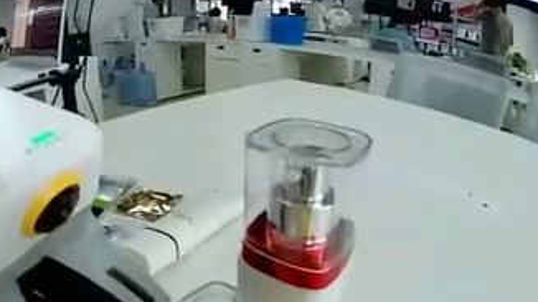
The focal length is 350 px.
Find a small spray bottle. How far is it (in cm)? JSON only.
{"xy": [301, 162], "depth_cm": 10.7}
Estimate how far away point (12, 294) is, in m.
0.117
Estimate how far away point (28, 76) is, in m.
0.566
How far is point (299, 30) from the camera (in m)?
2.726
